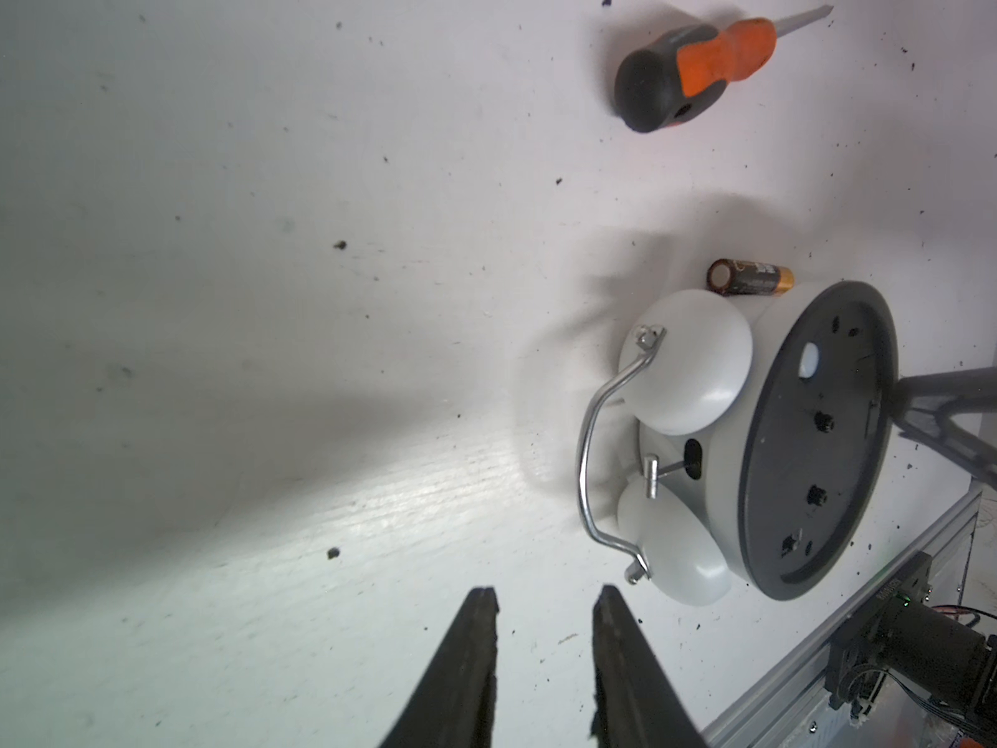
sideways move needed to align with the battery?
0.081 meters right

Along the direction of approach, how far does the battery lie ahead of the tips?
~0.115 meters

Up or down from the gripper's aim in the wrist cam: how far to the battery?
0.040 meters up

